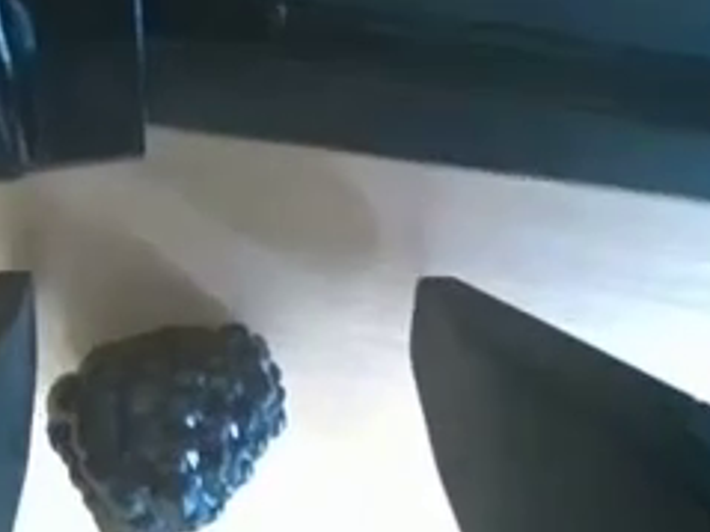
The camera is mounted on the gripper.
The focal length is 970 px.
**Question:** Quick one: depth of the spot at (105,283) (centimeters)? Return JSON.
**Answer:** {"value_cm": 11.0}

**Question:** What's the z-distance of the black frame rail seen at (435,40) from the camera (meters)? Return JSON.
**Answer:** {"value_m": 0.077}

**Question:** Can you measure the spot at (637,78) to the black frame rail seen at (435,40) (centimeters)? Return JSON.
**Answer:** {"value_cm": 1.7}

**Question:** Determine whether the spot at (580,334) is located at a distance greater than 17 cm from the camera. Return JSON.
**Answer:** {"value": false}

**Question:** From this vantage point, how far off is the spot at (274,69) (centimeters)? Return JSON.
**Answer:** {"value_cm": 7.6}

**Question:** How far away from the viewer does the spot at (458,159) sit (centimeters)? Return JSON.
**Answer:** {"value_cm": 8.3}

